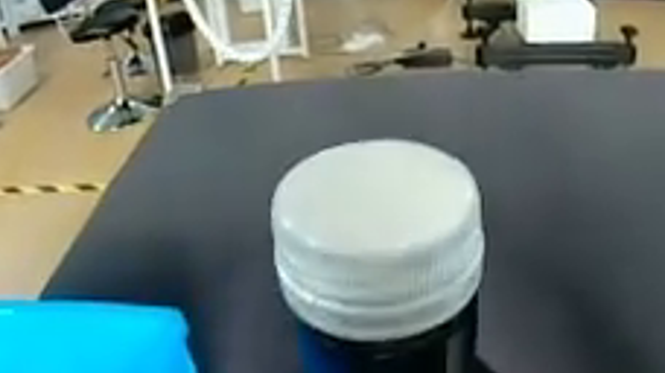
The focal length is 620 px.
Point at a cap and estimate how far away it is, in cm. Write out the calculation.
Pixel: (380, 243)
Opposite edges: (275, 240), (482, 240)
Span in the image = 482 − 275 = 207 px
Actual span ≈ 3.6 cm
Depth = focal length × actual span ÷ span in the image = 620 × 3.6 ÷ 207 = 10.8 cm
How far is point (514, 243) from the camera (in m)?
0.418
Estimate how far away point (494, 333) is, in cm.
35.0
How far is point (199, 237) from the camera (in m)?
0.430
